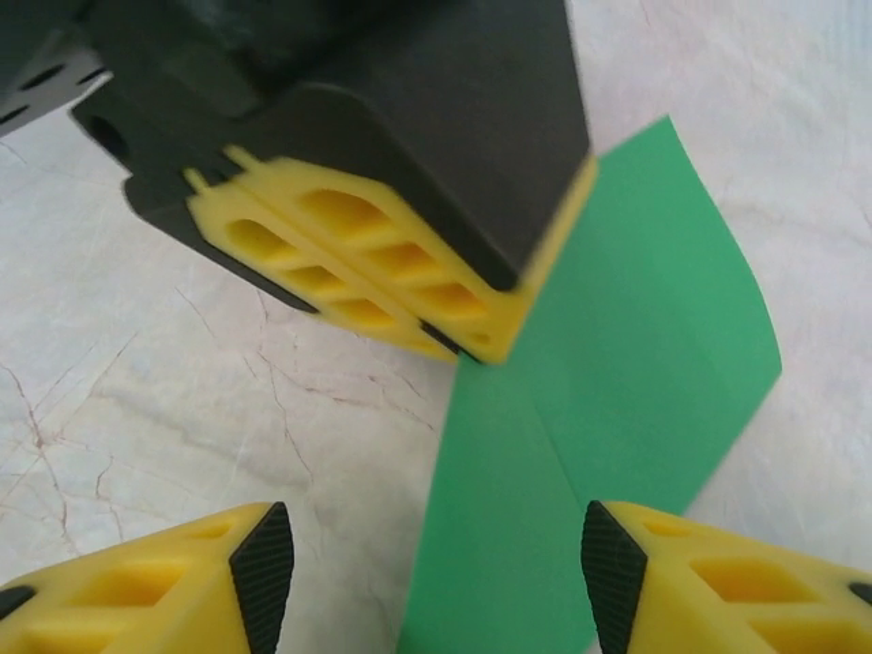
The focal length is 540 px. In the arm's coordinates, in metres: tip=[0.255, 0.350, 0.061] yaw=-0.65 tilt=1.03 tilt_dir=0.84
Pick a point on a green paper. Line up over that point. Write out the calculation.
Green paper: at (643, 364)
Where the gripper would land: (411, 573)
Gap right in the picture ≈ 0.073 m
Gap up in the picture ≈ 0.062 m
Picture right, in the arm's axes = (cos(yaw), sin(yaw)) = (cos(-0.65), sin(-0.65)) = (0.796, -0.605)
Picture up, in the arm's axes = (-sin(yaw), cos(yaw)) = (0.605, 0.796)
Move = gap right · picture right + gap up · picture up = 0.073 · (0.796, -0.605) + 0.062 · (0.605, 0.796) = (0.096, 0.005) m
Goal = tip + move = (0.255, 0.350) + (0.096, 0.005) = (0.351, 0.355) m
Length of the move = √(0.096² + 0.005²) = 0.096 m
Lined up to begin with (within 0.02 m)? 0.096 ≥ 0.02, so no
